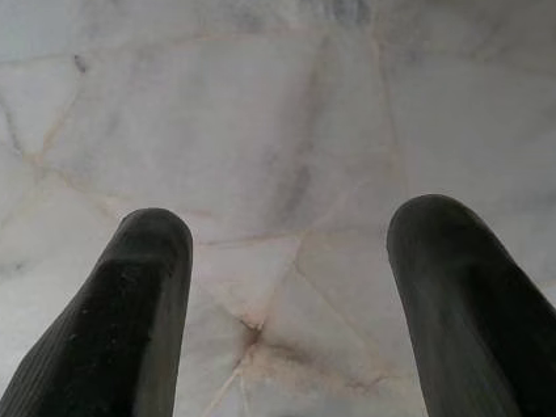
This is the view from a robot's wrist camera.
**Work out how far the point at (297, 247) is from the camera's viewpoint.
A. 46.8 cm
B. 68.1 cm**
B

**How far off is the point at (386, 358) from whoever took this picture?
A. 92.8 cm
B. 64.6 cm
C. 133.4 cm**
B

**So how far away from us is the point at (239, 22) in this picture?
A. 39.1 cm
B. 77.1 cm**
B

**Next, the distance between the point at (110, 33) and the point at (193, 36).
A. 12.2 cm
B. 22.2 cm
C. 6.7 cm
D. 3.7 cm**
A

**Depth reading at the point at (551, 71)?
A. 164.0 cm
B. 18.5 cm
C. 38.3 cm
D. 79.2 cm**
D

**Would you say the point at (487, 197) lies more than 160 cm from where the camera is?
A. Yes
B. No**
B

